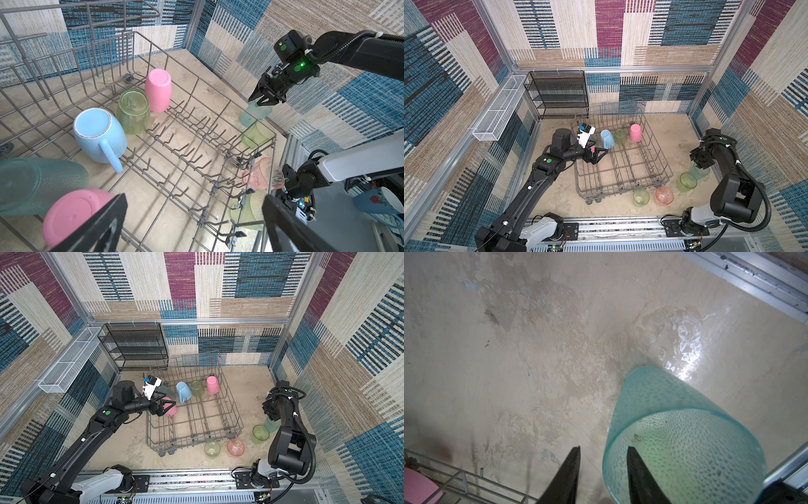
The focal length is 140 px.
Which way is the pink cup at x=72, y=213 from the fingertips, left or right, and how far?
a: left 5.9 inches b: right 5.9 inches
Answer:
a
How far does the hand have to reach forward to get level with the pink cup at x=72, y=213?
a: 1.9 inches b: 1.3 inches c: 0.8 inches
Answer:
a
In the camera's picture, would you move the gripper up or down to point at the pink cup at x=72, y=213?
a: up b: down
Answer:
b
